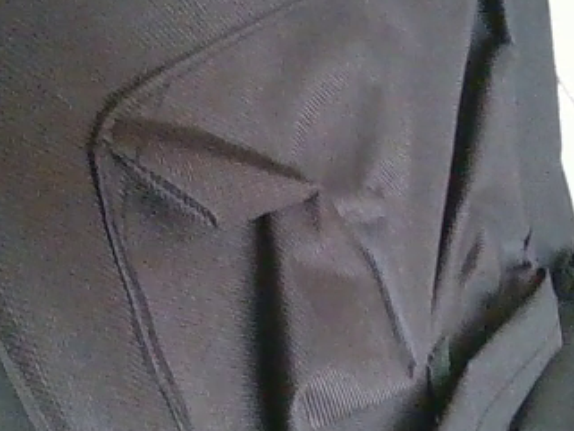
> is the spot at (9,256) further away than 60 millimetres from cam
Yes
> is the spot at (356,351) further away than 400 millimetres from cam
No
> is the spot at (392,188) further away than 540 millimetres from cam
No
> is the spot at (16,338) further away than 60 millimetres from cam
Yes
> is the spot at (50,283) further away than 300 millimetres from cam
No
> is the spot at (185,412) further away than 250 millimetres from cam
No
